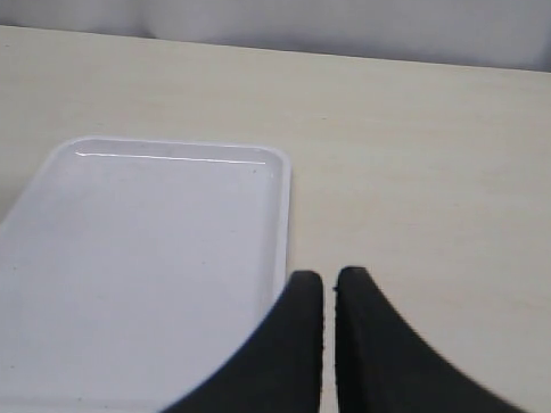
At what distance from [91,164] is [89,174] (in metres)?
0.01

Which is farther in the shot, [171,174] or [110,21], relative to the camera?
[110,21]

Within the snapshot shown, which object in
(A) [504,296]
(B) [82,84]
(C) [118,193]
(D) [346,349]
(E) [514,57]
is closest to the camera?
(D) [346,349]

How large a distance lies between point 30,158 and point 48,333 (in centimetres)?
19.7

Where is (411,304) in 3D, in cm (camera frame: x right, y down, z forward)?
(9.0, 6.4, 36.8)

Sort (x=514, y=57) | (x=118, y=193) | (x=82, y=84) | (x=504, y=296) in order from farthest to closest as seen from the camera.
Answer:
(x=514, y=57) > (x=82, y=84) > (x=118, y=193) > (x=504, y=296)

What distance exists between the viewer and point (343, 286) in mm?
105

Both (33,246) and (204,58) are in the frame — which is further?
(204,58)

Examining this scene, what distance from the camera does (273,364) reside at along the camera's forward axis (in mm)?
79

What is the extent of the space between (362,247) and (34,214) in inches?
9.55

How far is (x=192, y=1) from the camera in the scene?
2.257 ft

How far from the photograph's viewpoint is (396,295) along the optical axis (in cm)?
37.5

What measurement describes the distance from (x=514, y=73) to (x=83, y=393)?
1.955 ft

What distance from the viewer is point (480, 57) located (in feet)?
2.27

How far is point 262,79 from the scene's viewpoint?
0.63 metres

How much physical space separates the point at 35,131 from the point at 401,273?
1.154 feet

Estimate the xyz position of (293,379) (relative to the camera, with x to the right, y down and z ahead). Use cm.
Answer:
(0.2, 2.2, 7.4)

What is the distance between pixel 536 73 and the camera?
0.68 m

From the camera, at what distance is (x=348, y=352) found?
0.305ft

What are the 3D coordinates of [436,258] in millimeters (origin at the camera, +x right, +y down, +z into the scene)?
(117, 38, 403)

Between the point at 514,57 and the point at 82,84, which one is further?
the point at 514,57

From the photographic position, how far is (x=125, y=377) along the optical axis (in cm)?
32.5

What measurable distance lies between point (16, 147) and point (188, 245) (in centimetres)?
20.2
